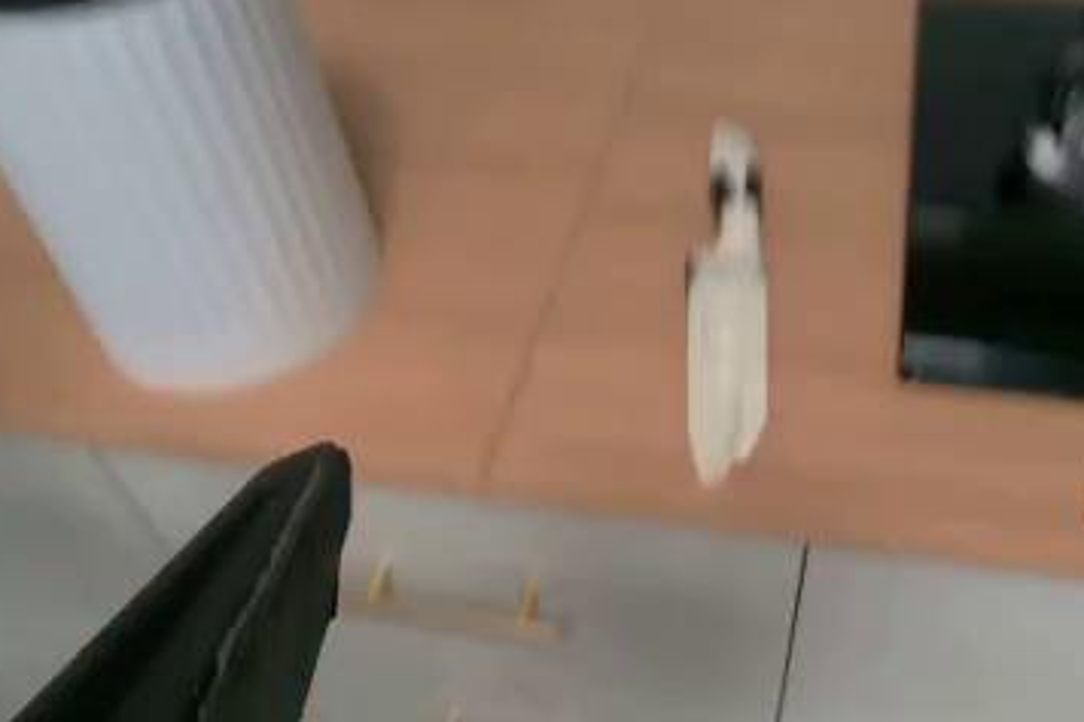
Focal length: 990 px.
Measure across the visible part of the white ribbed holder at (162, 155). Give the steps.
Actual size ≈ 14.4 cm
Edges: (26, 210), (323, 91)
Apparent size = √((323 - 26)² + (210 - 91)²) = 320 px
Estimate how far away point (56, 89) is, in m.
0.374
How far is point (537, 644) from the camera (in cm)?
66.1
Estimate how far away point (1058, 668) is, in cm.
54.8
